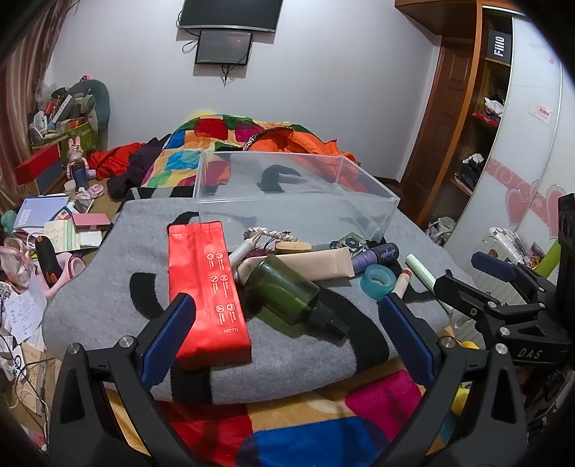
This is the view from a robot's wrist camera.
> How far are the red pouch seen at (207, 284) and the teal tape roll seen at (377, 282) from each other? Report lengths in cm. Tell me briefly.
About 18.4 centimeters, straight-line.
> Find the distance between the dark green bottle seen at (288, 291) and the camera. Report lengths in cm. Answer in a sentence.
The depth is 16.8 centimeters.
> Find the distance between the surface at (375, 370) and the grey blanket seen at (108, 273). Report lengths in cm. Tell me briefly.
32.5 centimeters
> From the camera, how far is the beige tube seen at (316, 264)? Report lengths in cm. Answer in a sentence.
Its depth is about 22.2 centimeters.
> What is the distance between the camera and the teal tape roll seen at (377, 282)? Report lengths in cm. Answer in a sentence.
That's 23.6 centimeters.
> More than 20 centimeters between the camera and the red pouch seen at (207, 284)? Answer yes or no.
No.
